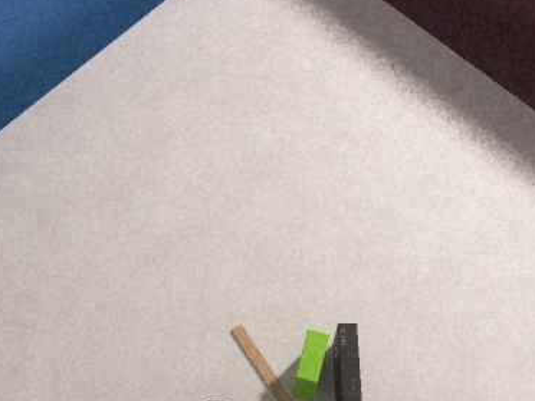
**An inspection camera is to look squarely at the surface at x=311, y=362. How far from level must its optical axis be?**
90°

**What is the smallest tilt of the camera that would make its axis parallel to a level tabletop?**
63°

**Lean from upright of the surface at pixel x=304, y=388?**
0°

